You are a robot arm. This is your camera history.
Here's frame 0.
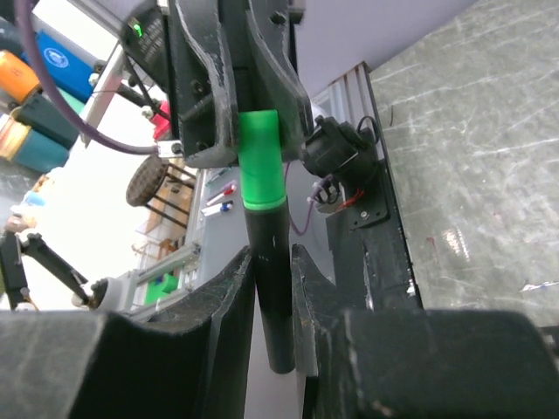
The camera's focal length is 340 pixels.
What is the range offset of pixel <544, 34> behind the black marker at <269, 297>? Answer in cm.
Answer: 35.7
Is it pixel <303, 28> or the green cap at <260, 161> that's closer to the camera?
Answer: green cap at <260, 161>
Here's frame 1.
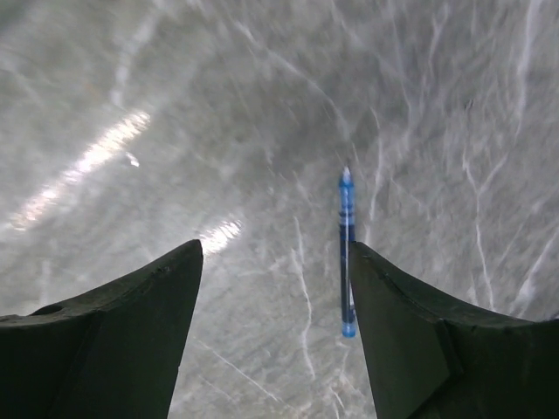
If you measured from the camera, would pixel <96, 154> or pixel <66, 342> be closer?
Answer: pixel <66, 342>
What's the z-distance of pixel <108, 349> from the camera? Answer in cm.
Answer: 7.3
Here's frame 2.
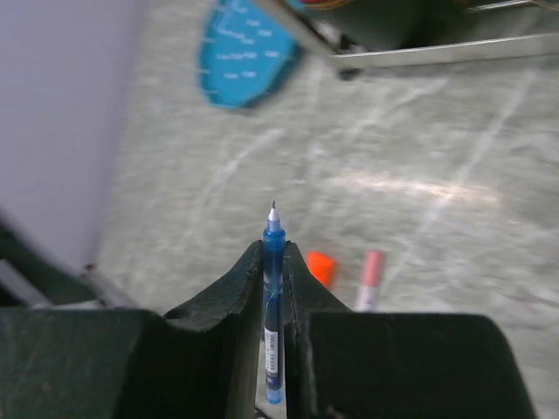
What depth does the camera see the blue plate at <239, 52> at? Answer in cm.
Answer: 46.2
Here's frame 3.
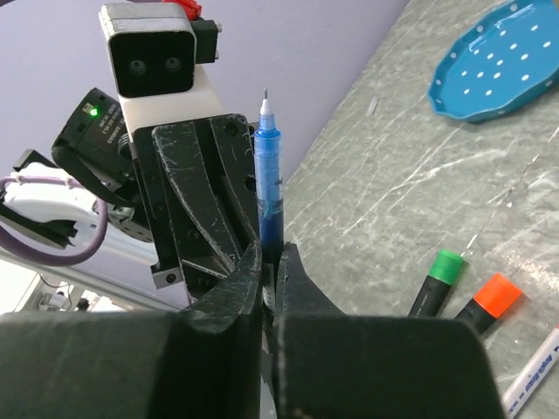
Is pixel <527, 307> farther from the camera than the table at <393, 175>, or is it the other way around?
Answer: table at <393, 175>
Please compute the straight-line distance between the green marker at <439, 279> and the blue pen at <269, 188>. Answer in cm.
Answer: 29.7
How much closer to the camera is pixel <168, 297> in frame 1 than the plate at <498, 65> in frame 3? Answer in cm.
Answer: 33.5
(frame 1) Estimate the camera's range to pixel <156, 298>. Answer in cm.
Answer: 9.9
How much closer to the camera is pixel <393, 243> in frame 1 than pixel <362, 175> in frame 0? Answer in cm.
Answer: 32.1
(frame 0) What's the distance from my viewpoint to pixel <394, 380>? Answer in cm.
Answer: 3.0
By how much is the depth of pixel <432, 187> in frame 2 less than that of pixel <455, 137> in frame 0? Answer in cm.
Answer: 22.7
